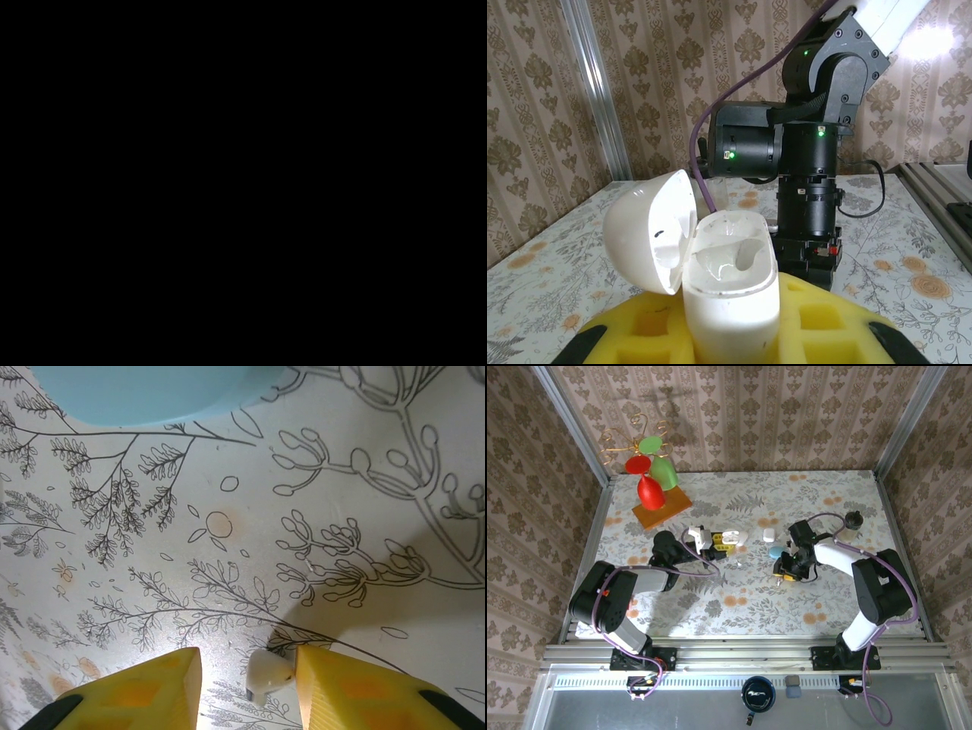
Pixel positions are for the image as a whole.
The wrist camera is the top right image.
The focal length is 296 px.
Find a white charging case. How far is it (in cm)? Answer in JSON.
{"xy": [731, 292], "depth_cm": 5.4}
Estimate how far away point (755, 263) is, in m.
0.064
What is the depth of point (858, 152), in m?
0.696
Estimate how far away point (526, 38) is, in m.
0.582
